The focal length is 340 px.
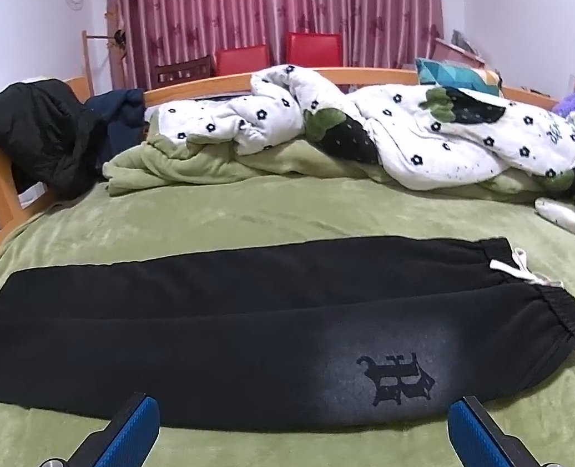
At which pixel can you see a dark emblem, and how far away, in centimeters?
(396,380), 28.1 centimeters

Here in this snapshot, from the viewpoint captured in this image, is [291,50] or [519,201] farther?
[291,50]

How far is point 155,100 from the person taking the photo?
106.3 centimetres

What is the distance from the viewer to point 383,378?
28.3 cm

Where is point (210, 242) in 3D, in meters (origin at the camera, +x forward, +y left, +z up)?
(0.584, 0.134, -0.013)

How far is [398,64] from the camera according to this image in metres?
2.22

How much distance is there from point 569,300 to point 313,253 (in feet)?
1.20

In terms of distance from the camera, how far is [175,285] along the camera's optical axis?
472 millimetres

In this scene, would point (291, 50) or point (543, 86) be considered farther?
point (291, 50)

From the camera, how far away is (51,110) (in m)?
0.78

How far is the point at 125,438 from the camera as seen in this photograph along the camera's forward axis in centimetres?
7.8

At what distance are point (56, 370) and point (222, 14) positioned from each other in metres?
2.42

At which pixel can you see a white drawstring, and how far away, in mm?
[518, 269], 415 mm

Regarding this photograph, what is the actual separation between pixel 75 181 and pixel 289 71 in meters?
0.68

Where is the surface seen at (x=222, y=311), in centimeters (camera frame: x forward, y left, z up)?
(42.0, 8.3, -9.8)

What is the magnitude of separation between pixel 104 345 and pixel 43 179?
73.4 cm

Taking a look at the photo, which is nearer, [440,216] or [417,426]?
[417,426]

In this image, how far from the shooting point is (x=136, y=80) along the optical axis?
2.20m

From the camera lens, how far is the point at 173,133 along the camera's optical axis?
2.854 ft
